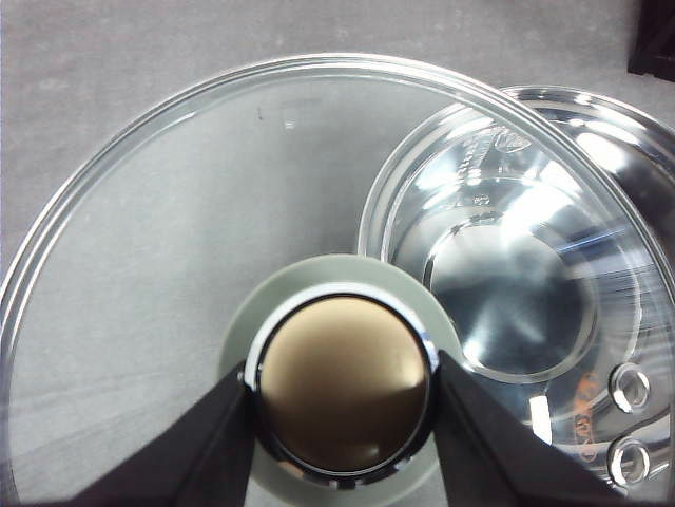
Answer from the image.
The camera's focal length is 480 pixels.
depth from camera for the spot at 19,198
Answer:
About 46.0 cm.
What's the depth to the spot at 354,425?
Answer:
About 10.6 cm.
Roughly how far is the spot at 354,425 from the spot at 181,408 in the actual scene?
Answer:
About 33.6 cm.
